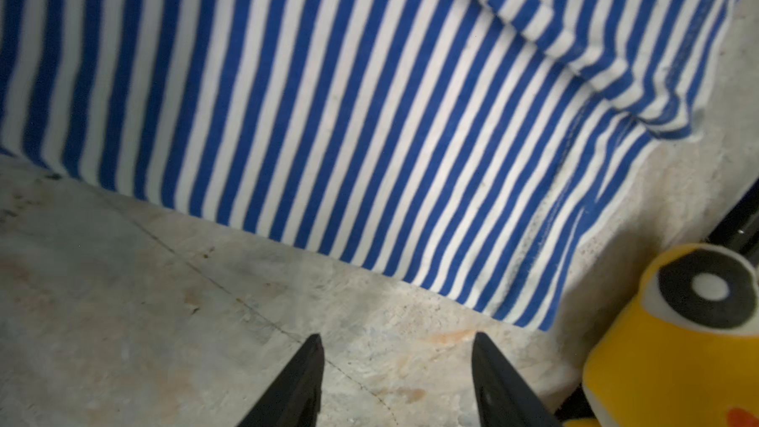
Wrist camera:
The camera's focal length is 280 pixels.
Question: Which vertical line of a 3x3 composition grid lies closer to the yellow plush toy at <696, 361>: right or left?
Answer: right

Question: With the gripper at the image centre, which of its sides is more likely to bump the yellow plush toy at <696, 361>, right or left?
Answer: right

